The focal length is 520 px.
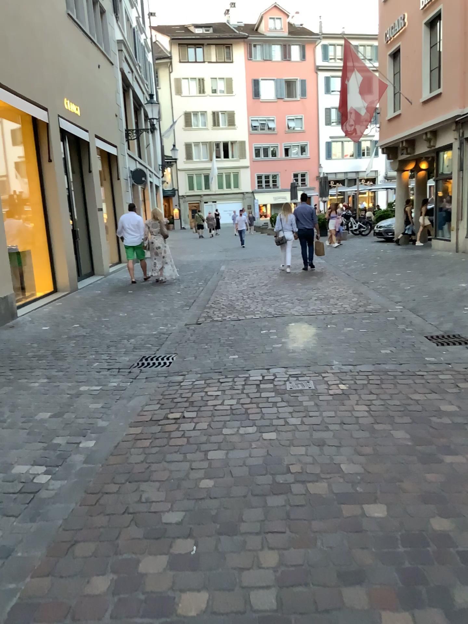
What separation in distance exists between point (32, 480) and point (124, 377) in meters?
1.72

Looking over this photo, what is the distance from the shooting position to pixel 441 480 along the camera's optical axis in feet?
8.14

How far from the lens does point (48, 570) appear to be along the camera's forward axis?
206 cm

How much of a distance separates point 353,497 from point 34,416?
238cm

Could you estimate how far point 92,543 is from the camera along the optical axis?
2.22 m

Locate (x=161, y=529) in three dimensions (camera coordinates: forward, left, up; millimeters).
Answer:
(2275, 318, -986)

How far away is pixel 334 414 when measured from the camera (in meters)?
3.40

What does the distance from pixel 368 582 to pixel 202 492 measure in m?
0.95

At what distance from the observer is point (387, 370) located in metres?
4.25

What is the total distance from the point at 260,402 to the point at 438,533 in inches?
69.6

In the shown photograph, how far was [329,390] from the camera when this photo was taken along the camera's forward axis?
3.88 metres

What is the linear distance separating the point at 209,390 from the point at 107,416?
32.5 inches

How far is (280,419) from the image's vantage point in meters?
3.38

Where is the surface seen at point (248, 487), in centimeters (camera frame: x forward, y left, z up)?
(256, -8, -90)

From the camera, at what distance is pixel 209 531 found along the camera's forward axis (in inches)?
87.4

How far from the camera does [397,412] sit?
11.0 ft

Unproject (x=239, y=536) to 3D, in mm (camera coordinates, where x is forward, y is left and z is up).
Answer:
(2170, -25, -972)
